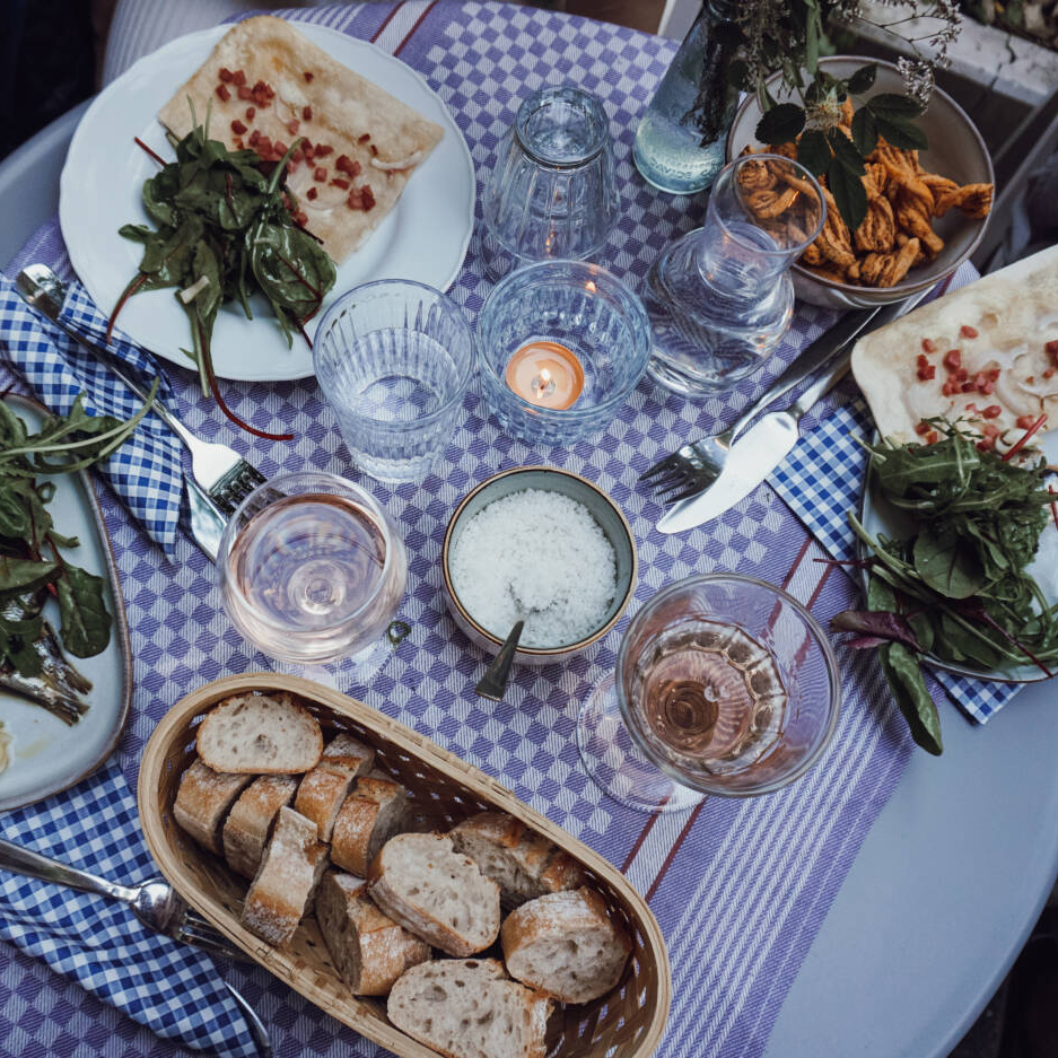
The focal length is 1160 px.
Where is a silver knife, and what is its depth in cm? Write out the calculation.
Position in the image: (774, 429)
Edges: (675, 530), (926, 290)
Size in pixels = sqrt((926 - 675)**2 + (530 - 290)**2) = 347 px
Actual size ~ 17.1 cm
Depth = focal length * actual size / size in pixels = 1160 * 17.1 / 347 = 57.2 cm
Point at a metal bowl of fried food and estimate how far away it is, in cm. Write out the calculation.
Position in the image: (899, 202)
Edges: (848, 307), (943, 94)
Size in pixels = sqrt((943 - 848)**2 + (307 - 94)**2) = 233 px
Actual size ~ 11.6 cm
Depth = focal length * actual size / size in pixels = 1160 * 11.6 / 233 = 57.8 cm
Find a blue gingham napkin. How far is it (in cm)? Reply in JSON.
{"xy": [845, 480], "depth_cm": 57.1}
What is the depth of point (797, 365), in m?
0.585
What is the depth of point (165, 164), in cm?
58.9
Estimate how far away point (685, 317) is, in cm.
58.9
